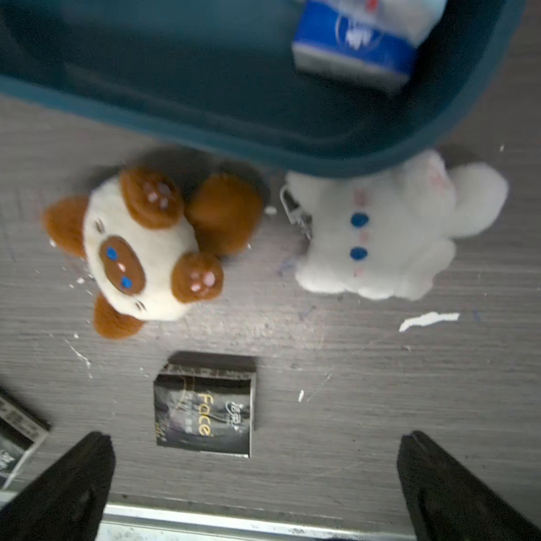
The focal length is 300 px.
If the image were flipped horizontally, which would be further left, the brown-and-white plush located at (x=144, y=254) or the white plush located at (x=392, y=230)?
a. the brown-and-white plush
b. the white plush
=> b.
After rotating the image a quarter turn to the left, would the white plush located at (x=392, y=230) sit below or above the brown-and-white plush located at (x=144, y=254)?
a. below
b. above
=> b.
